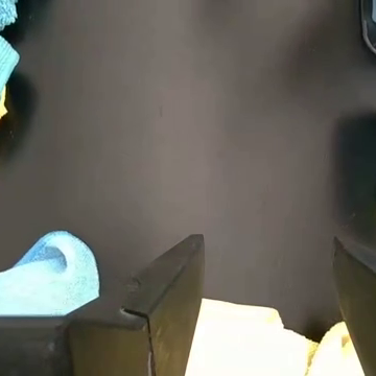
Required end-effector translation to the yellow towel at column 238, row 323, in m? Reply in plain English.
Answer:
The TCP reaches the yellow towel at column 238, row 323 after a tool-frame translation of 0.012 m left, 0.136 m down and 0.116 m forward.
